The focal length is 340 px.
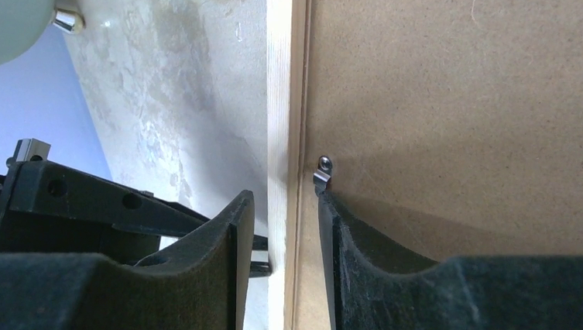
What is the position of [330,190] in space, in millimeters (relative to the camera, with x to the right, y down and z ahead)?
(17, 11, 148)

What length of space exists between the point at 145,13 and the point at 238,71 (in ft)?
0.39

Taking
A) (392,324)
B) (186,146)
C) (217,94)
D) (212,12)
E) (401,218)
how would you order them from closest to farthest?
1. (392,324)
2. (401,218)
3. (212,12)
4. (217,94)
5. (186,146)

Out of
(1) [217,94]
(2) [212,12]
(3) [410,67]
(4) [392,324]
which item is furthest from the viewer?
(1) [217,94]

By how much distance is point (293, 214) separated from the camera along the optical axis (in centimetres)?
16.6

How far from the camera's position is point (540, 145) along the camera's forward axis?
0.09 metres

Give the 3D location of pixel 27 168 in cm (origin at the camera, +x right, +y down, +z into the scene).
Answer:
(-10.9, 0.1, 13.6)

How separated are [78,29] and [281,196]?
1.163 feet

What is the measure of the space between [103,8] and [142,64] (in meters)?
0.08

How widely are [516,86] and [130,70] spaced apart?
1.037 ft

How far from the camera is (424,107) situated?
0.345 feet

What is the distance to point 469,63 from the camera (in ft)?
0.30

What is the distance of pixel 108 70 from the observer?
0.36 metres

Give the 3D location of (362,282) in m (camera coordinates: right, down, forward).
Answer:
(0.014, 0.023, 0.065)

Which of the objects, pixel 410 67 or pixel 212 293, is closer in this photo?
pixel 212 293

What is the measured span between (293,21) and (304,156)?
0.186 ft

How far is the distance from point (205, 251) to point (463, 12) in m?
0.09

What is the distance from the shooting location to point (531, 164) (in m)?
0.09

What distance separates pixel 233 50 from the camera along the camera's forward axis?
0.18m

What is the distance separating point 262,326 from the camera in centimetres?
28.3

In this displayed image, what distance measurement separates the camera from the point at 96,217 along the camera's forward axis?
0.491ft

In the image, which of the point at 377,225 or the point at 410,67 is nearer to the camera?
the point at 410,67

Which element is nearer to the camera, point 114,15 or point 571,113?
point 571,113
